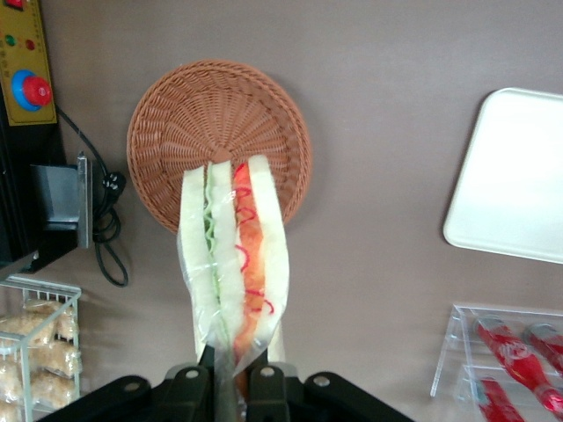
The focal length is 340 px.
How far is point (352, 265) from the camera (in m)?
0.632
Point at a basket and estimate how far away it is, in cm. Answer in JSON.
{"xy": [212, 110], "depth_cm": 55.1}
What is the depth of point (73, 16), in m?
0.538
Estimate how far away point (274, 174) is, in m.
0.574
